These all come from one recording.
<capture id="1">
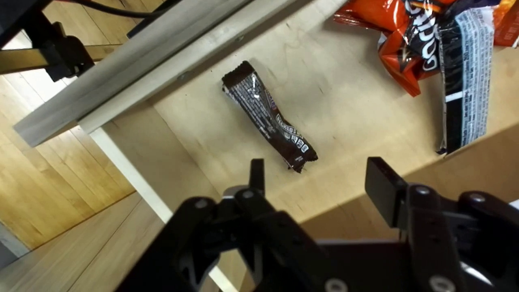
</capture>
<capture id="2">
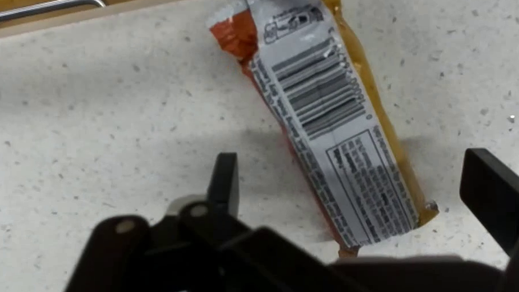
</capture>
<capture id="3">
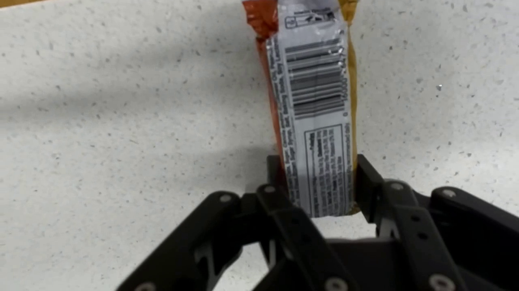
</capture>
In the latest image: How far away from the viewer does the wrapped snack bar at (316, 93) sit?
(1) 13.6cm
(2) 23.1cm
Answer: (1)
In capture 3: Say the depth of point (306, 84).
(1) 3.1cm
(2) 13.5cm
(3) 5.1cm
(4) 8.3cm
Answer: (2)
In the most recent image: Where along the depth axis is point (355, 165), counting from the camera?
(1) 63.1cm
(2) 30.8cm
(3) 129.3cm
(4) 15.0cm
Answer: (4)
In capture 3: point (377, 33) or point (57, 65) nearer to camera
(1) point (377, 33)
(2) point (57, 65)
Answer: (1)
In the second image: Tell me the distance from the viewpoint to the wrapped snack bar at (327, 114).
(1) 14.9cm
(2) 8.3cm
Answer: (1)
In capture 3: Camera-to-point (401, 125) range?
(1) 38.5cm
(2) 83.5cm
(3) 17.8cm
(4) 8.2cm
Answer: (3)
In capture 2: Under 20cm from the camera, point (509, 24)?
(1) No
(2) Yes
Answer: (2)
